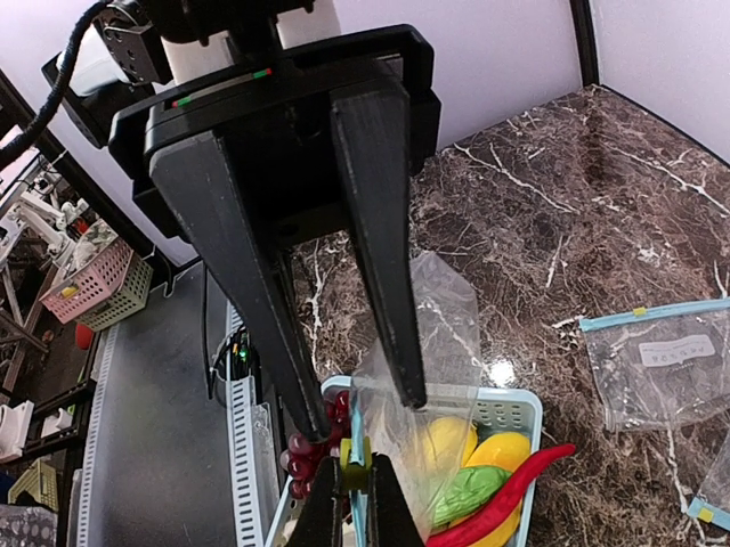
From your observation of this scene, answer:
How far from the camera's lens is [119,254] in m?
0.73

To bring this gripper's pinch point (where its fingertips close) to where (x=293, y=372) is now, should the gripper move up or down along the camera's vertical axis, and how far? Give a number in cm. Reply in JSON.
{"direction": "up", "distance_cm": 3.0}

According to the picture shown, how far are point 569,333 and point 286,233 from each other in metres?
0.36

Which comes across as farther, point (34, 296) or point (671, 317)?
point (34, 296)

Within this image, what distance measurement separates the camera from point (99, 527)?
0.45m

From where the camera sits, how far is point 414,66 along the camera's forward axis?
0.11 m

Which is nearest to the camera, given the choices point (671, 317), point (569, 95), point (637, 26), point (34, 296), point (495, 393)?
point (495, 393)

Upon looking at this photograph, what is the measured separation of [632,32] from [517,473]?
2.383ft

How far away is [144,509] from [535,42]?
1052mm

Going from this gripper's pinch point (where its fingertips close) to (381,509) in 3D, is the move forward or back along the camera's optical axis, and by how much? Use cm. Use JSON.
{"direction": "back", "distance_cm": 2.6}

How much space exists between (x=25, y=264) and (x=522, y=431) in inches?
170.30

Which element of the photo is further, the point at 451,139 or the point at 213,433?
the point at 451,139

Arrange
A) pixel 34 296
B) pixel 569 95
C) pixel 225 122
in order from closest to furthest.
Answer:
pixel 225 122 < pixel 569 95 < pixel 34 296

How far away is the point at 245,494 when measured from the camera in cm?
41.2

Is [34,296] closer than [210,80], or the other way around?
[210,80]

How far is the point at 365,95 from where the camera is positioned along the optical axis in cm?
8.7

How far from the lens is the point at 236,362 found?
0.56 m

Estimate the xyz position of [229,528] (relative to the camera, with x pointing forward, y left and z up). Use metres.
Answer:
(0.389, 0.151, -0.307)

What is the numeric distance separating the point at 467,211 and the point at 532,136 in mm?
212

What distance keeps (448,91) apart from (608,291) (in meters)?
0.47

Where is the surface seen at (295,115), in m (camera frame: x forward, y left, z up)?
(0.095, 0.015, 0.041)

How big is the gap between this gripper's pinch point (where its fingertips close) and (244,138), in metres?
0.09

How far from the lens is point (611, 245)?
1.373ft

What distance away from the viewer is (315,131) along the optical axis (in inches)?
4.03

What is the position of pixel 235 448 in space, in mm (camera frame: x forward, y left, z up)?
(462, 156, -228)

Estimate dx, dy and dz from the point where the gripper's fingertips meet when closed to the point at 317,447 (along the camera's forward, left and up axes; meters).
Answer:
(0.193, 0.029, -0.084)

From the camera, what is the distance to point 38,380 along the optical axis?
2.44 m
